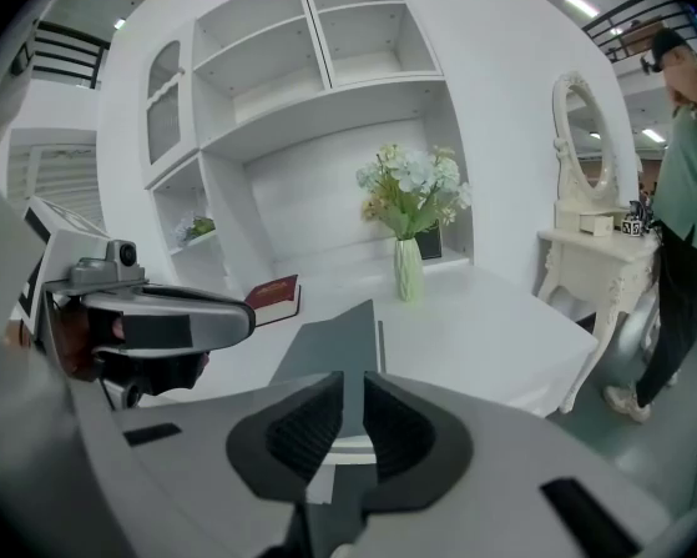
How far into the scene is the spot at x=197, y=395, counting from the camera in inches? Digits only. 9.2
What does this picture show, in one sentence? A gripper reaches over a white desk with shelves, where a vase of flowers and some books sit, while a person stands near a dressing table on the right.
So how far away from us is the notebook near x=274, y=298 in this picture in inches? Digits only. 17.1
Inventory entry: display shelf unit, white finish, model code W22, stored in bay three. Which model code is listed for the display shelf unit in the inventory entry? The model code listed is W22.
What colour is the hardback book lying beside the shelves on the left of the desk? Dark red
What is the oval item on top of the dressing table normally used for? Looking at your reflection
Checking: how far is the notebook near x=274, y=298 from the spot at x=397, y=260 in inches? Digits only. 11.6
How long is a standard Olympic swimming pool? A standard Olympic swimming pool is 50 metres long.
